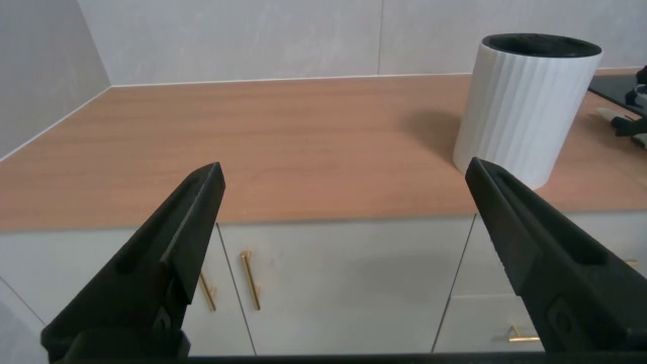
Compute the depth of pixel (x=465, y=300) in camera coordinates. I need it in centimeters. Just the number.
64.9

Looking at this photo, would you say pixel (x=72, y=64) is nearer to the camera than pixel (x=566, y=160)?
No.

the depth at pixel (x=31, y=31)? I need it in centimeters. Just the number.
68.2

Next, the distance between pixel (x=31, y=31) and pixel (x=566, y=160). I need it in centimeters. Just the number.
109.1

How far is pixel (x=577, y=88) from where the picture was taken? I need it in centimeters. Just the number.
40.8

